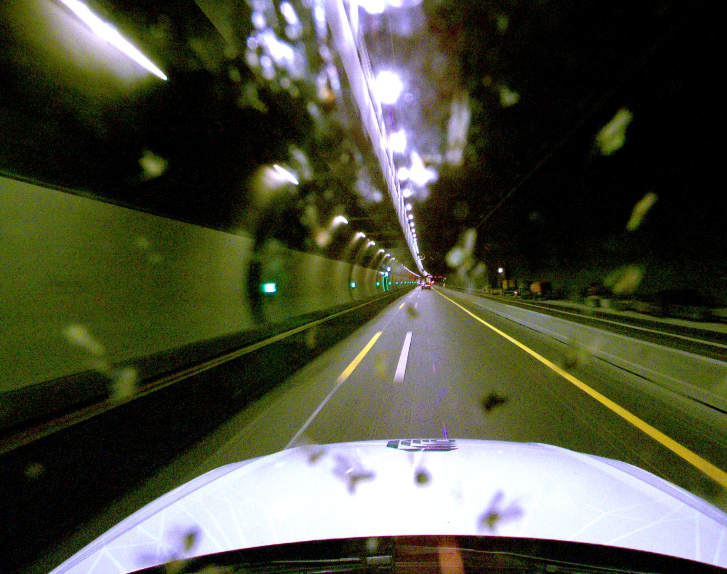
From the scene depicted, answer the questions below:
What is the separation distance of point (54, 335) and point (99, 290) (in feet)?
4.17

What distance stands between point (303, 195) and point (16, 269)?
10.7 m

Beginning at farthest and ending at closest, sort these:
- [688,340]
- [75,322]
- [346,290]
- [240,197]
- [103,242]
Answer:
1. [346,290]
2. [240,197]
3. [688,340]
4. [103,242]
5. [75,322]

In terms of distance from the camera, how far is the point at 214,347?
405 inches

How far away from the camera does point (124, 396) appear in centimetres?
628

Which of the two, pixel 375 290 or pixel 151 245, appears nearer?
pixel 151 245

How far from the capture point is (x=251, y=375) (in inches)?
293

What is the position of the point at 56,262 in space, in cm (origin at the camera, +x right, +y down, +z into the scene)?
(-498, -40, 765)

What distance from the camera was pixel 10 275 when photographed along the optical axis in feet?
22.5

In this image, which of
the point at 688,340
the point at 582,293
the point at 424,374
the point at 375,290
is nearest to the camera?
the point at 424,374

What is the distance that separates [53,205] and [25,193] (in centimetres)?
54

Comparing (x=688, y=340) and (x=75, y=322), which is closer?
(x=75, y=322)

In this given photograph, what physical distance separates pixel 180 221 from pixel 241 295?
14.4ft

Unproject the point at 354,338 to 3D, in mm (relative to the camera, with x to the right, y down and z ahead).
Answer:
(-164, 1379, 11510)

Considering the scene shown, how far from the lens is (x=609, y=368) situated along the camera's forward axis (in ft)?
22.1

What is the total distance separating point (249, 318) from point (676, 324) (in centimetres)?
1426

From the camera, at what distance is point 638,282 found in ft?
64.0

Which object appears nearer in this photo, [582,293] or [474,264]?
[582,293]

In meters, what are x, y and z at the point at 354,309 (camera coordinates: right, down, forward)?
(-0.32, 1.27, 24.13)

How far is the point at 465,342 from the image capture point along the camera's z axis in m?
10.1

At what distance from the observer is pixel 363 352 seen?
9.29m

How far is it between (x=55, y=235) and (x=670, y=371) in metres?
9.69

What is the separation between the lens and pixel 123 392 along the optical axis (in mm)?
6585
